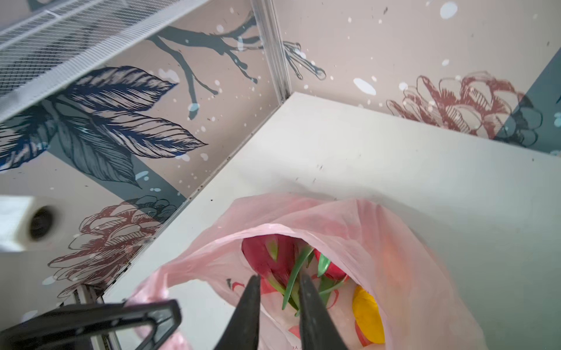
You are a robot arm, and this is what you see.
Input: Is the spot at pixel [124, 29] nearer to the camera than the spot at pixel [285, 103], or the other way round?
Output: the spot at pixel [124, 29]
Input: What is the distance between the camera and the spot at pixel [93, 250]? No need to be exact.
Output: approximately 44 cm
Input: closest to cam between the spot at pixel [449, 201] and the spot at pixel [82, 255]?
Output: the spot at pixel [449, 201]
